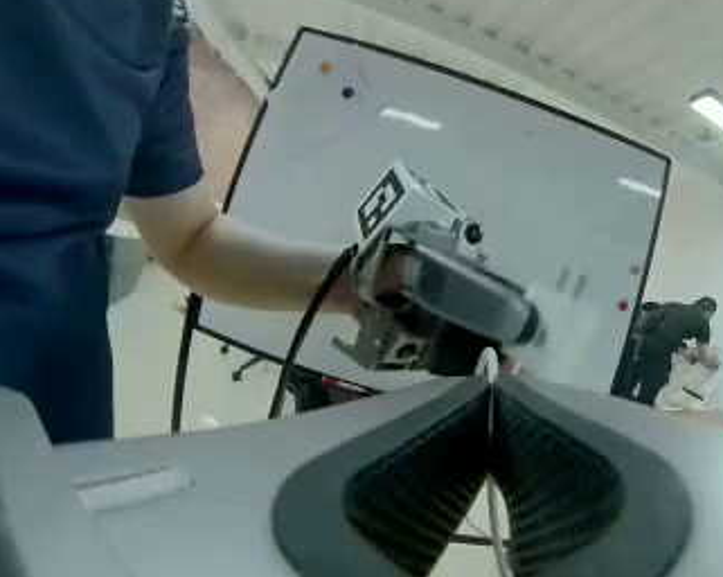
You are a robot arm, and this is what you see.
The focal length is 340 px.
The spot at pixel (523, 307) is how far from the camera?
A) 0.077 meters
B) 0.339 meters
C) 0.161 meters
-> C) 0.161 meters
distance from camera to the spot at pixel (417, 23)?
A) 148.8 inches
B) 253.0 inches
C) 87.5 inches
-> C) 87.5 inches
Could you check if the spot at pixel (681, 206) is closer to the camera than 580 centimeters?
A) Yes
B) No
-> A) Yes
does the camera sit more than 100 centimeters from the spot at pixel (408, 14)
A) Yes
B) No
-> A) Yes
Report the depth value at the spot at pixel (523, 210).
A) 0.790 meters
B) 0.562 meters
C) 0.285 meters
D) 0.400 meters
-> A) 0.790 meters
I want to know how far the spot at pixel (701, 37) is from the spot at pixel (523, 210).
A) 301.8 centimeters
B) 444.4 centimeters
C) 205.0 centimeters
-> C) 205.0 centimeters
